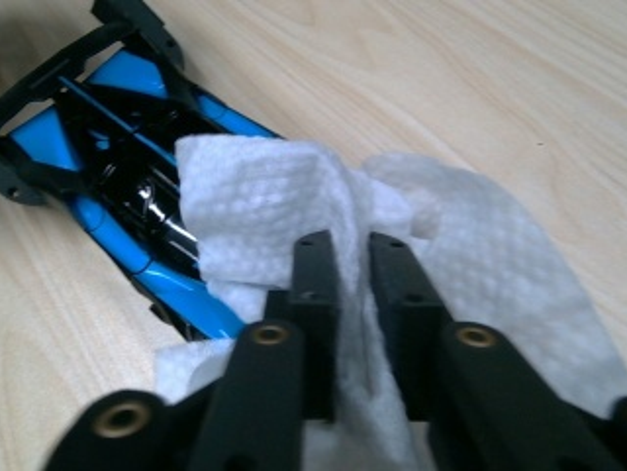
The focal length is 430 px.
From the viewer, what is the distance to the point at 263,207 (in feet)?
0.318

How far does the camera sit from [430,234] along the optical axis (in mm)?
113

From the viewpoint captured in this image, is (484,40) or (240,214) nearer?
(240,214)

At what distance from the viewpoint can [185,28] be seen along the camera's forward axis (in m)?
0.206

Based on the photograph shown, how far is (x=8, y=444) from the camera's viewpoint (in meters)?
0.122

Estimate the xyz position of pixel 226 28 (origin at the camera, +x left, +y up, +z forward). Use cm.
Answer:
(4.2, 9.9, 20.3)

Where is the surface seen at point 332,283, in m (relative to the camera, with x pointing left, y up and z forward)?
(-0.003, -0.009, 0.078)

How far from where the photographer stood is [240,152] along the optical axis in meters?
0.095

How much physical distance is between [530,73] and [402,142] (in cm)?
6.1

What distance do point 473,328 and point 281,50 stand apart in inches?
6.39

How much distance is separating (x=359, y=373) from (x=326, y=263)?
22 mm

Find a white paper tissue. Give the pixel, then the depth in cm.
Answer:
[281, 197], 9.7 cm

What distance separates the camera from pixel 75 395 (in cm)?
12.7

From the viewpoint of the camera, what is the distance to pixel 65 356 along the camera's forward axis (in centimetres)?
13.3

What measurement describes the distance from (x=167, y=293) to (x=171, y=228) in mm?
29

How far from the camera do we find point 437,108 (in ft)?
0.544

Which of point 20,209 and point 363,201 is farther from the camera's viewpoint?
point 20,209

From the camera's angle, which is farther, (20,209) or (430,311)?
(20,209)
